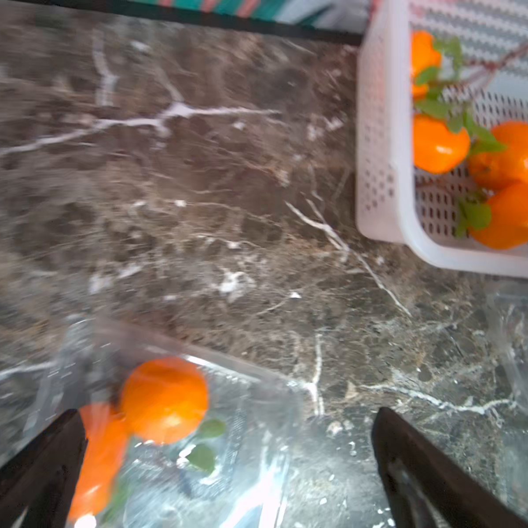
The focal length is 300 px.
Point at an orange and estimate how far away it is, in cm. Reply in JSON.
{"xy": [166, 391], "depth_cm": 20.4}
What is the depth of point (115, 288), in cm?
25.5
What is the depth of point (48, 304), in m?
0.244
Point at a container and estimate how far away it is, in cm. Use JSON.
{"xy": [172, 496], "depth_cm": 24.7}
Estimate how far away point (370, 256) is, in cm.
30.6
